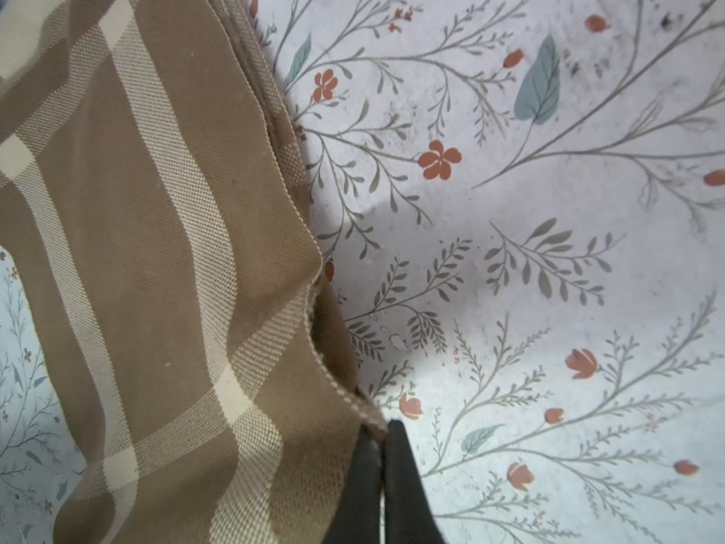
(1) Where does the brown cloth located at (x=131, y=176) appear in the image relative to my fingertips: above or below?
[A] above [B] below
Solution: [A] above
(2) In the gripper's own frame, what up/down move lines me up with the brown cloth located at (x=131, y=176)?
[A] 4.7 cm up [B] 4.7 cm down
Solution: [A] 4.7 cm up
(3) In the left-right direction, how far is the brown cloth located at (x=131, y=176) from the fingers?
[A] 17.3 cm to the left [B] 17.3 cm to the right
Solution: [A] 17.3 cm to the left
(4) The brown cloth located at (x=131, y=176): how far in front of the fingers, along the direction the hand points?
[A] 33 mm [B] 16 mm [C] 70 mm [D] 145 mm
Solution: [D] 145 mm
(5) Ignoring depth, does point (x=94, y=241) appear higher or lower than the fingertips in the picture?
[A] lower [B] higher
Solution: [B] higher
